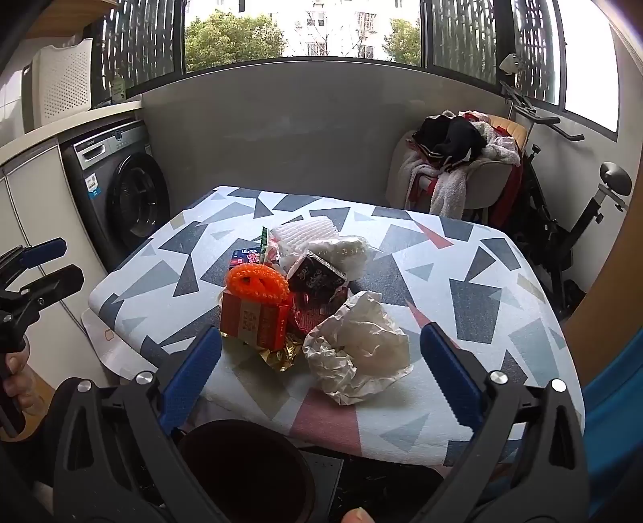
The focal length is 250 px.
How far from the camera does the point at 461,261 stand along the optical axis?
461mm

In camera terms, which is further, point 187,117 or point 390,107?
point 390,107

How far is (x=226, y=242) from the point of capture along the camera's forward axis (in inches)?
20.96

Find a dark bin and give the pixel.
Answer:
(244,466)

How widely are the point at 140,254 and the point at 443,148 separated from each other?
1112 mm

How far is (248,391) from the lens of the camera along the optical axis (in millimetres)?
266

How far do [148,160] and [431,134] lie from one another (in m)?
1.385

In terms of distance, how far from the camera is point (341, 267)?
0.331 m

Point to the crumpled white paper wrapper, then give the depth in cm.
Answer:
(357, 354), 27.6 cm

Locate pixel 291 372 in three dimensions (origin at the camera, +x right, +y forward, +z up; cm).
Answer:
(-3.8, 29.0, -14.6)

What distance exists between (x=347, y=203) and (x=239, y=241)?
320 mm

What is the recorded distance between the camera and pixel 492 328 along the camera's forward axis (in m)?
0.320

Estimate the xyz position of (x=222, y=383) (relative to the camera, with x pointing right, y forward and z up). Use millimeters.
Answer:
(-129, 272, -162)

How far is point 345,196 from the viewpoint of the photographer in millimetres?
1438

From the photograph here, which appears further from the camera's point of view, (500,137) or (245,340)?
(500,137)

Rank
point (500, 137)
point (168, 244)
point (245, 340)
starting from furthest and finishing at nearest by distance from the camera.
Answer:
point (500, 137), point (168, 244), point (245, 340)

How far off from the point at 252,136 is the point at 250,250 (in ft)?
3.136

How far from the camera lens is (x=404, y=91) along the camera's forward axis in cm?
107.3

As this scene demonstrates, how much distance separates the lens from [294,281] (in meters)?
0.316
